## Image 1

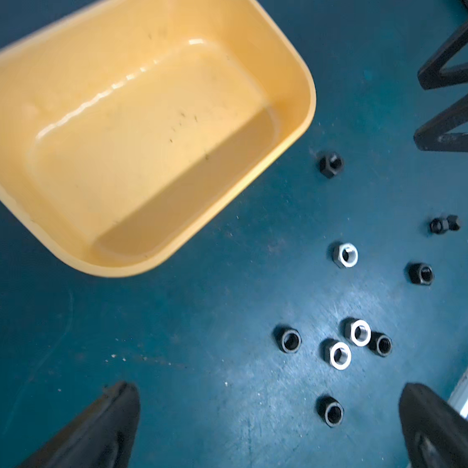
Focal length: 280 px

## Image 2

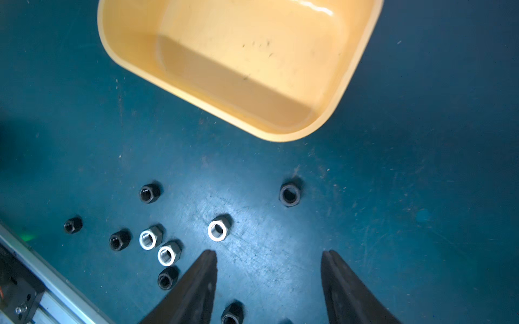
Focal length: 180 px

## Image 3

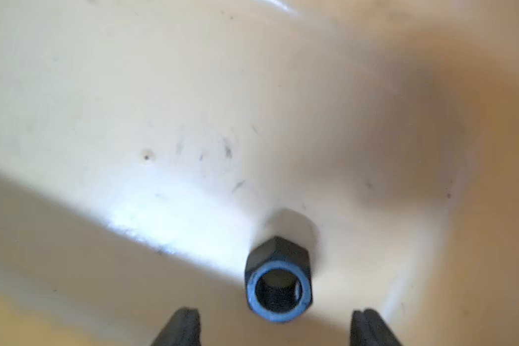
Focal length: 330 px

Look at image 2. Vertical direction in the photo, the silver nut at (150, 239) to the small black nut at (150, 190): up.
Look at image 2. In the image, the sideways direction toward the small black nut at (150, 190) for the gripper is left.
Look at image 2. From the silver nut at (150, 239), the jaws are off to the right as seen in the photo.
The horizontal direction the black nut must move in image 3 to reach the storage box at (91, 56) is left.
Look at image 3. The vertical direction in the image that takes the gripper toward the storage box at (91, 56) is up.
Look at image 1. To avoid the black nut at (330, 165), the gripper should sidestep left.
